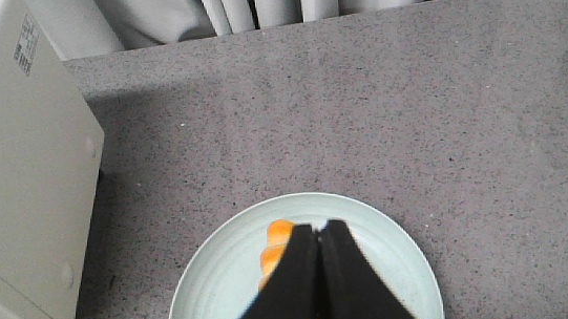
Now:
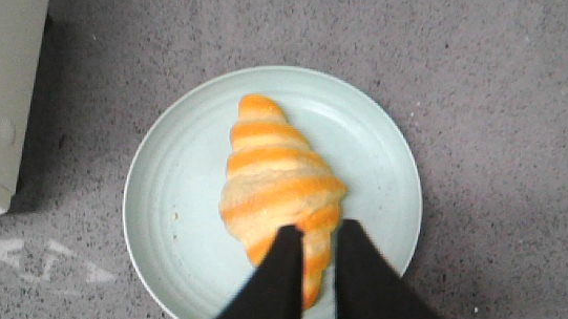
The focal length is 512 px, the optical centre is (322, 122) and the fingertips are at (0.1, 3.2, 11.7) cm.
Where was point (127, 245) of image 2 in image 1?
out of view
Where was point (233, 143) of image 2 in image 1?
[263, 268]
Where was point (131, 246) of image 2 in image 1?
out of view
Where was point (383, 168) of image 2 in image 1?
[405, 280]
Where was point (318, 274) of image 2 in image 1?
out of view
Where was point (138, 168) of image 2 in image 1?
[179, 300]
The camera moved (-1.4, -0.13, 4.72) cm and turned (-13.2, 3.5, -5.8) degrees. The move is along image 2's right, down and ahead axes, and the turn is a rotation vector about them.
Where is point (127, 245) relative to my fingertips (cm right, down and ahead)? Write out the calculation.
Match in image 1: out of view, so can't triangulate
Estimated depth ≈ 32.8 cm
Right of the camera = (x − centre x) × depth / focal length = (127 − 322) × 32.8 / 512 = -12.5 cm
Down from the camera = (y − centre y) × depth / focal length = (245 − 122) × 32.8 / 512 = 7.9 cm
Offset = (right, down, depth) − fingertips = (-12.5, 7.9, 32.8) − (0.1, 3.2, 11.7) = (-12.6, 4.7, 21.1) cm
Between the fingers? no
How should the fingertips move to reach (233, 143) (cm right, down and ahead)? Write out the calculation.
Match in image 1: (263, 268)
Lens distortion: small
With the camera's turn undone = (263, 268) rotated by (13.2, -3.5, 5.8) degrees = (225, 139)
Parallax in x = 225 − 233 = -8 px, too small to triangulate
Estimated depth ≈ 35.8 cm
Right of the camera = (x − centre x) × depth / focal length = (233 − 322) × 35.8 / 512 = -6.2 cm
Down from the camera = (y − centre y) × depth / focal length = (143 − 122) × 35.8 / 512 = 1.5 cm
Offset = (right, down, depth) − fingertips = (-6.2, 1.5, 35.8) − (0.1, 3.2, 11.7) = (-6.3, -1.7, 24.1) cm
Between the fingers? no
